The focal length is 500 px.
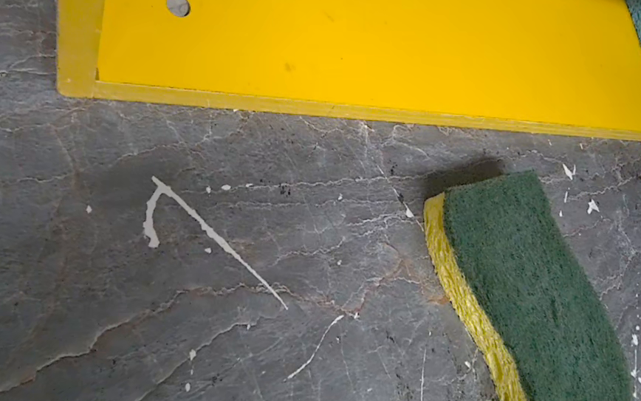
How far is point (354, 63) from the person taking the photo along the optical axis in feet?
0.771

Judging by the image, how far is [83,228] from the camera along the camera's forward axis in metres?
0.173

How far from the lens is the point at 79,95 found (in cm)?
18.4

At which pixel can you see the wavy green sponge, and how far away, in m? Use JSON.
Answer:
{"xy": [535, 300], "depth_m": 0.226}

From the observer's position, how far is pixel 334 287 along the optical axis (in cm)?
21.0

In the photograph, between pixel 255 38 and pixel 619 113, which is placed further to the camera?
pixel 619 113

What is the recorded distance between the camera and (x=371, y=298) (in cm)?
21.6

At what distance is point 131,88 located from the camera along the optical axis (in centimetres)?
18.6

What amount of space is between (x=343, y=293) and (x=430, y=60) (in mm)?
125

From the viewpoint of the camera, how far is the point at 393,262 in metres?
0.227

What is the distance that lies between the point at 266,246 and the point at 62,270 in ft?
0.242

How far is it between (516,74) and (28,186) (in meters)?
0.253

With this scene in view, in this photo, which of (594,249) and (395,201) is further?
(594,249)

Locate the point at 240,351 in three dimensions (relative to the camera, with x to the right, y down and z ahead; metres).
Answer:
(-0.030, 0.051, 0.186)

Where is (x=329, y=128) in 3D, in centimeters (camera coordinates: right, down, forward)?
(0.4, -3.3, 23.2)

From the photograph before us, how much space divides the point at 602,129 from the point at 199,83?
10.01 inches

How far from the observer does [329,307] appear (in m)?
0.206

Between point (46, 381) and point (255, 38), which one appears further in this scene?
point (255, 38)
